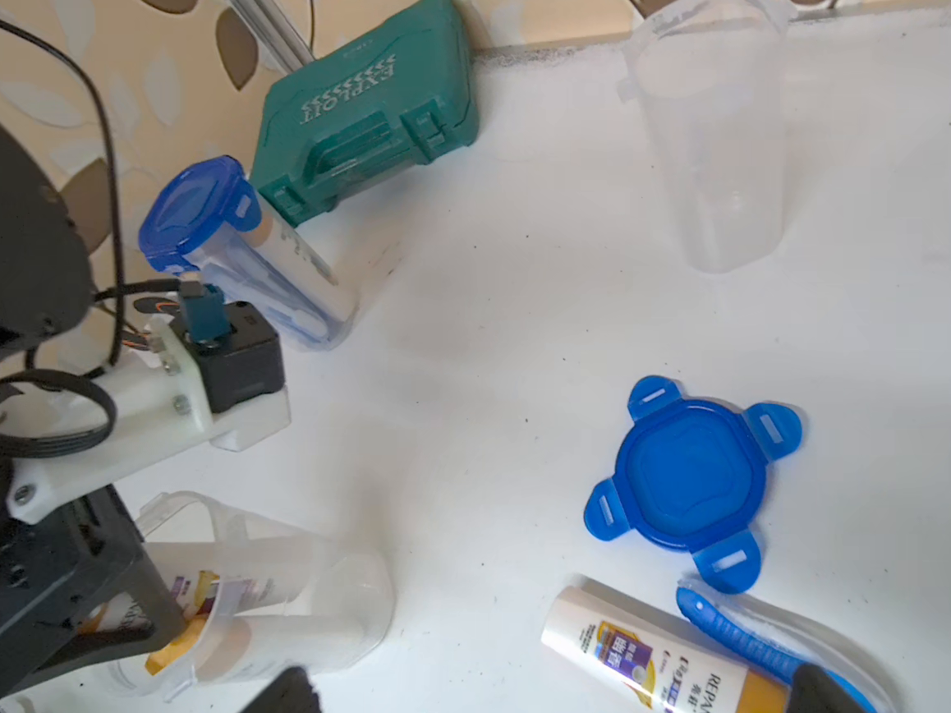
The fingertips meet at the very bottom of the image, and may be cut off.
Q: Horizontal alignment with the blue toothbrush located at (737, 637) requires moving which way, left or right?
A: That's right.
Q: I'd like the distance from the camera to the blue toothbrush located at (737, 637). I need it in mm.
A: It's 271 mm away.
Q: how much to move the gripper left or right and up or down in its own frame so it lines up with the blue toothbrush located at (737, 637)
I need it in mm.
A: It's 95 mm to the right and 137 mm down.
